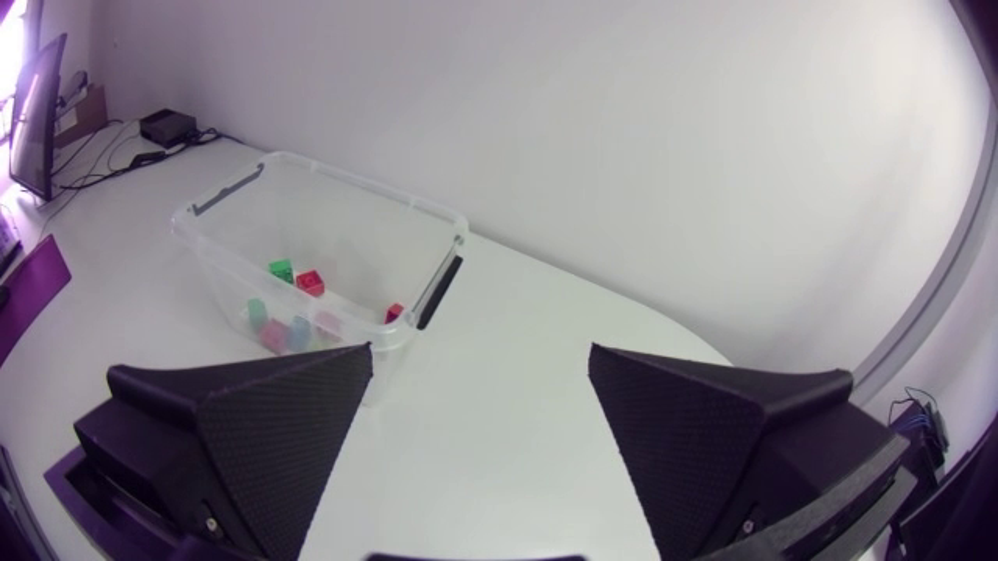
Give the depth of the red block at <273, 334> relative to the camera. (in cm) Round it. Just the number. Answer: 33
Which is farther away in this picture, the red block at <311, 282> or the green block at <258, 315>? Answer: red block
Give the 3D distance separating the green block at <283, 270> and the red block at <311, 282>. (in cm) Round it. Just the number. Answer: 4
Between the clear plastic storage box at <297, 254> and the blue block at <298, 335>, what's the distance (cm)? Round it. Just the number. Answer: 20
